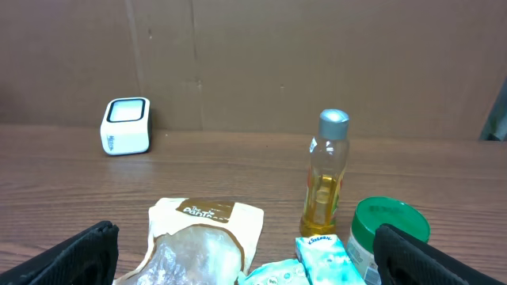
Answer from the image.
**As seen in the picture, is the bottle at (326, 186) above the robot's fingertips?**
yes

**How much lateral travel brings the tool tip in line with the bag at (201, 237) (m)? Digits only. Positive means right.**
-0.056

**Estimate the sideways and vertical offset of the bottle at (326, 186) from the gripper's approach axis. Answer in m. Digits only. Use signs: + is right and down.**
(+0.084, +0.095)

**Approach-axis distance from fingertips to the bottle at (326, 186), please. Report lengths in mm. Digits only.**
171

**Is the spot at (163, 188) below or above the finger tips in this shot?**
above

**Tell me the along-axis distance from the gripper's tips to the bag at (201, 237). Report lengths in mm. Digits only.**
144

